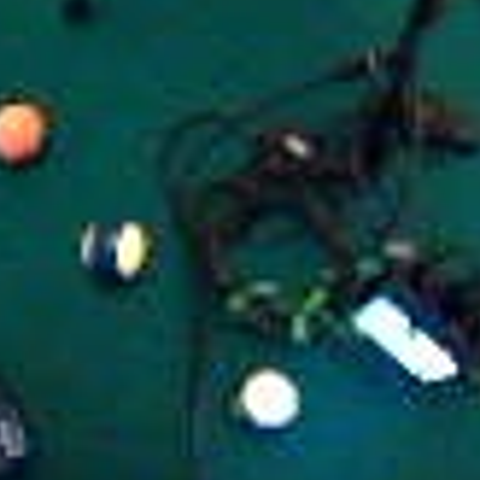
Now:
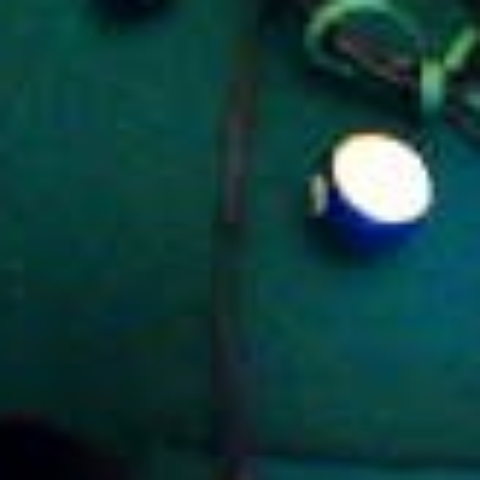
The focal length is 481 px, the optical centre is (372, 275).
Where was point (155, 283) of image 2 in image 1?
[150, 455]
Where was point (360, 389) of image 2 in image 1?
out of view
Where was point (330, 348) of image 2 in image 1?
out of view
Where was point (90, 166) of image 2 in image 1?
[104, 385]
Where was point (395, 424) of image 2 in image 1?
out of view
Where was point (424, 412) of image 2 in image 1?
out of view
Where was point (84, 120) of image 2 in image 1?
[95, 353]
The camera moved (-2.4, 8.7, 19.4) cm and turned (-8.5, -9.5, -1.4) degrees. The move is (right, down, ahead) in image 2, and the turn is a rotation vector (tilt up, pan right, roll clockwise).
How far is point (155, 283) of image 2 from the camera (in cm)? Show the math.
Match in image 1: (150, 455)
Lens distortion: too large to triangulate
Estimated depth ≈ 21.2 cm
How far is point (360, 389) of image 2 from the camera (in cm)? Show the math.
Match in image 1: out of view, so can't triangulate
Estimated depth ≈ 23.7 cm
